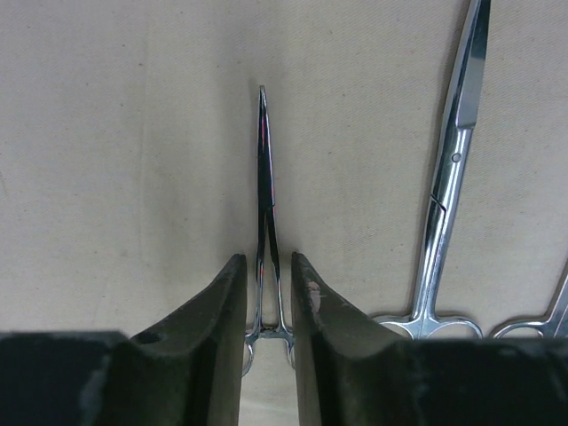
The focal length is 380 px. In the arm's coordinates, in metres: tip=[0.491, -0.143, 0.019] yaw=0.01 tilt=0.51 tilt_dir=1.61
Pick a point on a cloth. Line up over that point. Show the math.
Cloth: pixel (74, 104)
Spot straight below the gripper: (268, 262)
Error right in the image ≈ -0.063 m
Error up in the image ≈ 0.060 m
Image right, in the arm's axes = (cos(yaw), sin(yaw)) = (cos(0.01), sin(0.01)) = (1.000, 0.010)
Image up, in the arm's axes = (-sin(yaw), cos(yaw)) = (-0.010, 1.000)
Move = error right × image right + error up × image up = -0.063 × (1.000, 0.010) + 0.060 × (-0.010, 1.000) = (-0.064, 0.059) m
New position = tip + move = (0.491, -0.143) + (-0.064, 0.059) = (0.427, -0.084) m
Distance to move = √((-0.064)² + 0.059²) = 0.087 m
Lined up before the move (within 0.02 m)? 0.087 ≥ 0.02, so no
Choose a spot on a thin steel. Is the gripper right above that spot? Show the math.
Thin steel: pixel (422, 323)
Spot straight below the gripper: (268, 262)
Error right in the image ≈ 0.065 m
Error up in the image ≈ -0.031 m
Image right, in the arm's axes = (cos(yaw), sin(yaw)) = (cos(0.01), sin(0.01)) = (1.000, 0.010)
Image up, in the arm's axes = (-sin(yaw), cos(yaw)) = (-0.010, 1.000)
Move = error right × image right + error up × image up = 0.065 × (1.000, 0.010) + (-0.031) × (-0.010, 1.000) = (0.065, -0.030) m
New position = tip + move = (0.491, -0.143) + (0.065, -0.030) = (0.556, -0.173) m
Distance to move = √(0.065² + (-0.030)²) = 0.072 m
Lined up (within 0.02 m)? 0.072 ≥ 0.02, so no
